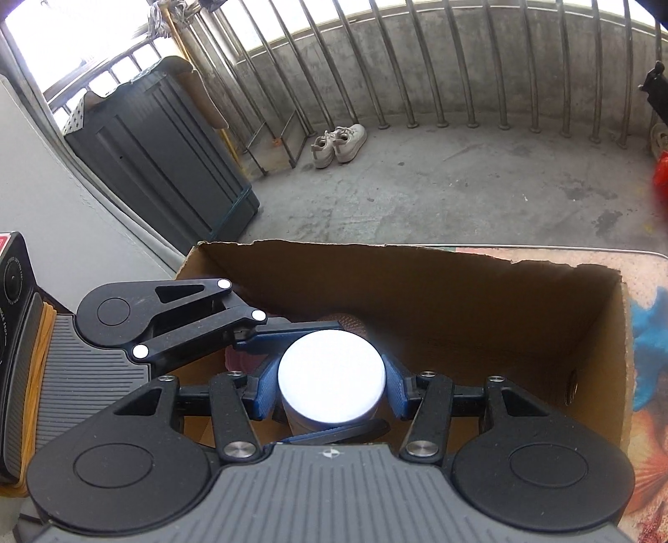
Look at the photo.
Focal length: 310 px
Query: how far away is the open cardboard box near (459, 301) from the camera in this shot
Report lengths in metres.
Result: Its depth is about 0.169m.
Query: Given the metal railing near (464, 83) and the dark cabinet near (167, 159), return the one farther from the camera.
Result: The metal railing, it's more distant.
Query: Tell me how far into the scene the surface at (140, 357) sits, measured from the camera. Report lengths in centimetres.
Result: Its depth is about 10.3cm.
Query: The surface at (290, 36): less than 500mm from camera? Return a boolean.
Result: False
